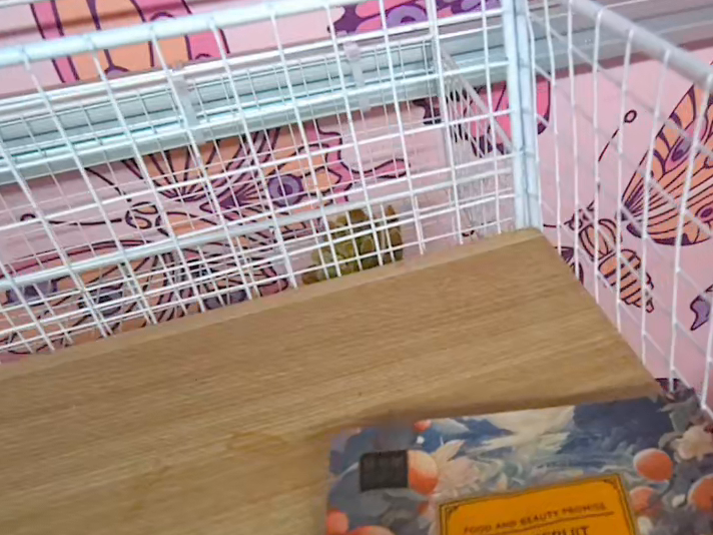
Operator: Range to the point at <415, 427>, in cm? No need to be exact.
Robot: 14 cm or so.
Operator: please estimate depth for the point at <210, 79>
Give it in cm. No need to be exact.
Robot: Somewhere near 39 cm.
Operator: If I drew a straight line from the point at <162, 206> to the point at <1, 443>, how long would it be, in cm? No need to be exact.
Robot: About 27 cm, straight-line.
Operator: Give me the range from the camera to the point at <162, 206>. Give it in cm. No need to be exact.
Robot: Somewhere near 43 cm.
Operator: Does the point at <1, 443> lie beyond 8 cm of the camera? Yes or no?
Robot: yes
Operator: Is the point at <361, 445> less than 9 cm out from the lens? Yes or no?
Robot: no
